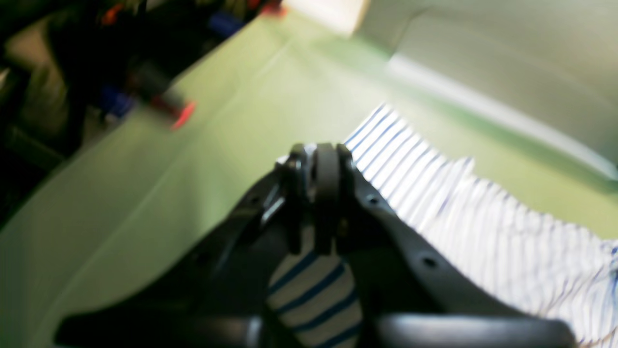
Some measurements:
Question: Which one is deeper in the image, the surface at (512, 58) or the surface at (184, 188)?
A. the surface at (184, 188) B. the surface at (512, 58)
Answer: B.

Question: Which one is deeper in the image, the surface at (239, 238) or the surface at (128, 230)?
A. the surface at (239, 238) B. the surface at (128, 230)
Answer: B.

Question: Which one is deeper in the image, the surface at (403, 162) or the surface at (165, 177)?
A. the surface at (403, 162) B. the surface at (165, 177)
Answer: A.

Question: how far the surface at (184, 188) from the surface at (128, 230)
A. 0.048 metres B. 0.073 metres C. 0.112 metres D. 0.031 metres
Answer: B.

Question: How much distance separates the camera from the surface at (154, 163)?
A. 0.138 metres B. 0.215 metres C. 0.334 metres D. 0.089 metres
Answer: C.

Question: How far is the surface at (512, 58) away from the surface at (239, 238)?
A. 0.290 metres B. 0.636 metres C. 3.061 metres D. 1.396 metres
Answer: B.

